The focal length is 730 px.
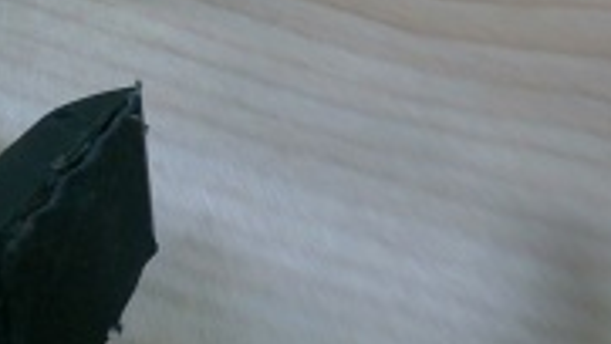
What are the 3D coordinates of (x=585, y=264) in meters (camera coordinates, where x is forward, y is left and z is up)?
(0.124, -0.048, -0.016)

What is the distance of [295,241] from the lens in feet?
0.41

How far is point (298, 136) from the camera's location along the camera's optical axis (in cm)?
13.1

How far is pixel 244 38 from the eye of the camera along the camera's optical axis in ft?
0.45

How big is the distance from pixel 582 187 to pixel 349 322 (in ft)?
0.15

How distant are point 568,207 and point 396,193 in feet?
0.10

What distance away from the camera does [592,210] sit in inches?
4.97

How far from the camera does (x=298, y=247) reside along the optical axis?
126 millimetres

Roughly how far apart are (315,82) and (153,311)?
4.8 centimetres

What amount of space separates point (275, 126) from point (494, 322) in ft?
0.16

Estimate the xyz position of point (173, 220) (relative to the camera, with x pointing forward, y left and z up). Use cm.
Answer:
(12.7, 2.2, -0.8)

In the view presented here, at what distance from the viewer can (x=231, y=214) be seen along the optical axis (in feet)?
0.42

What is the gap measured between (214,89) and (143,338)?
0.143 ft

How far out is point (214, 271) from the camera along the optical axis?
12.5 centimetres

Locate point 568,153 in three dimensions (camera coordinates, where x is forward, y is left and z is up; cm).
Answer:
(12.9, -4.8, 0.3)

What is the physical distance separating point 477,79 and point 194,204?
2.19 inches

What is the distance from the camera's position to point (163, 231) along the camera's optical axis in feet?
0.42

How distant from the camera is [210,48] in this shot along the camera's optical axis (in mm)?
136
